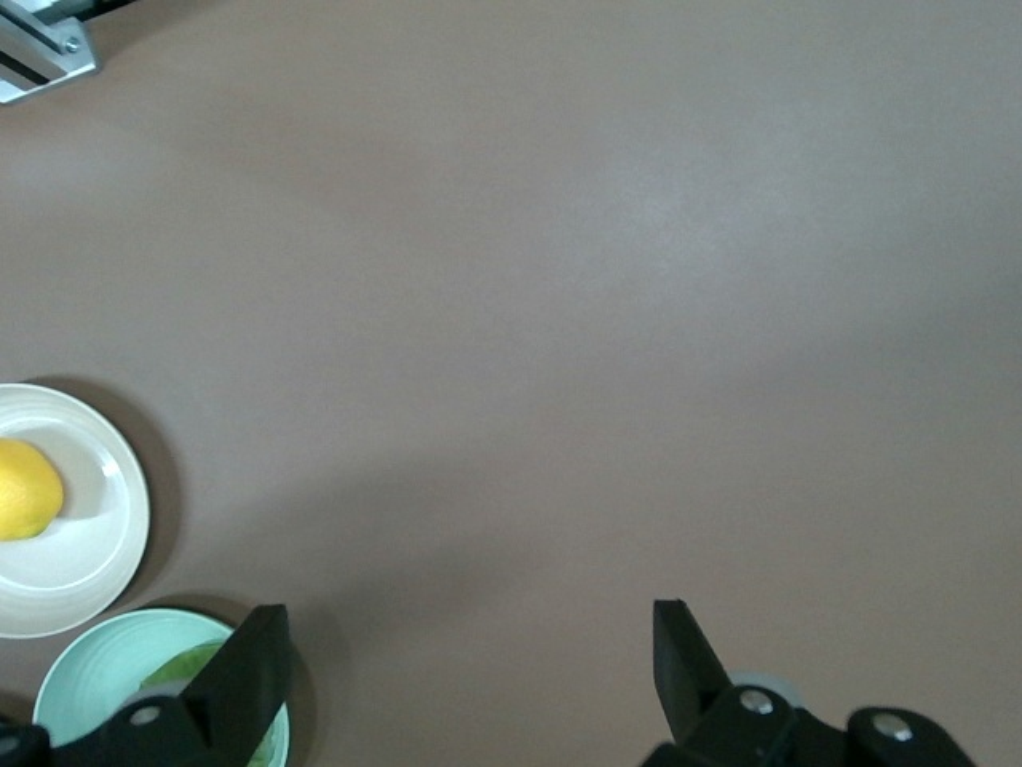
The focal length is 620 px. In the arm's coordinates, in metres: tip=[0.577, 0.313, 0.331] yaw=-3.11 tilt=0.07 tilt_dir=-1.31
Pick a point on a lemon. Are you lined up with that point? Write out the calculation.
Lemon: pixel (26, 489)
Going straight down, the gripper lands at: (505, 442)
Gap right in the image ~ -0.344 m
Gap up in the image ~ -0.021 m
Image right, in the arm's axes = (cos(yaw), sin(yaw)) = (cos(-3.11), sin(-3.11)) = (-1.000, -0.032)
Image up, in the arm's axes = (-sin(yaw), cos(yaw)) = (0.032, -1.000)
Move = gap right * image right + gap up * image up = -0.344 * (-1.000, -0.032) + (-0.021) * (0.032, -1.000) = (0.343, 0.032) m
Goal = tip + move = (0.577, 0.313) + (0.343, 0.032) = (0.920, 0.345) m
Distance to move = sqrt(0.343**2 + 0.032**2) = 0.344 m
Lined up (within 0.02 m)? 0.344 >= 0.02, so no
